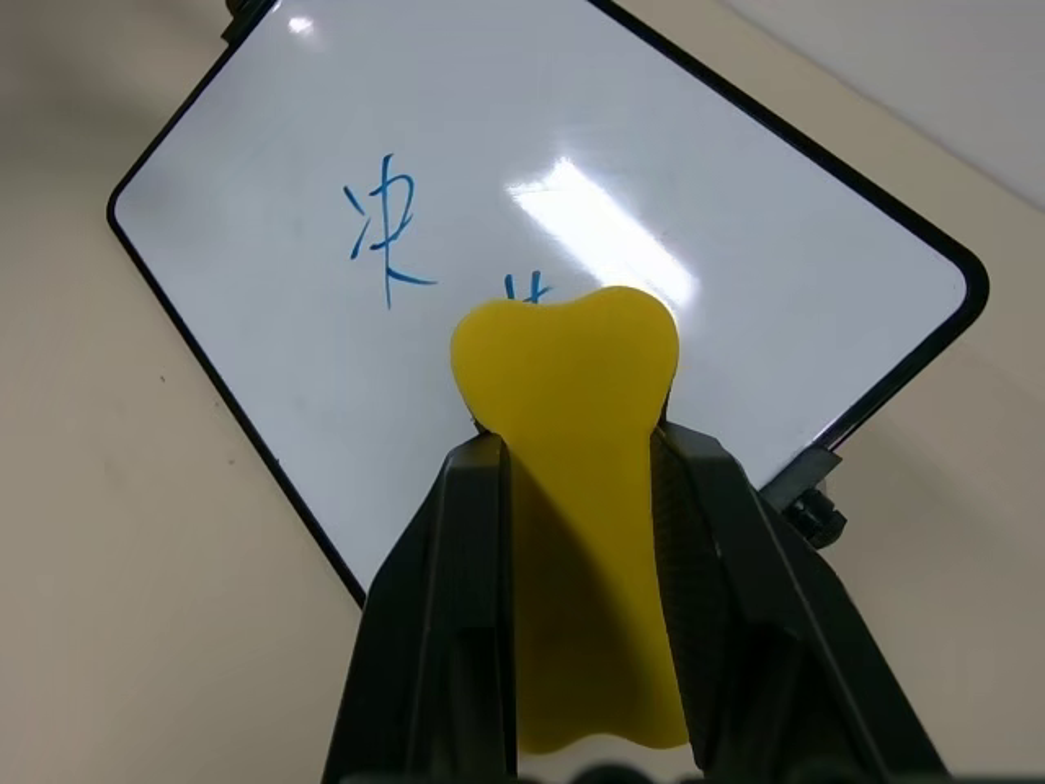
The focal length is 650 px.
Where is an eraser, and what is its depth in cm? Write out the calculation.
Location: (564, 409)
Edge pixels: (562, 303), (583, 737)
Span in pixels = sqrt((583 - 562)^2 + (737 - 303)^2) = 435 px
True span ≈ 6.4 cm
Depth = focal length * true span / span in pixels = 650 * 6.4 / 435 = 9.6 cm
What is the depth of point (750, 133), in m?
0.162
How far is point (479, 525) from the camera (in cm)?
7.1
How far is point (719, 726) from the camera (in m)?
0.069
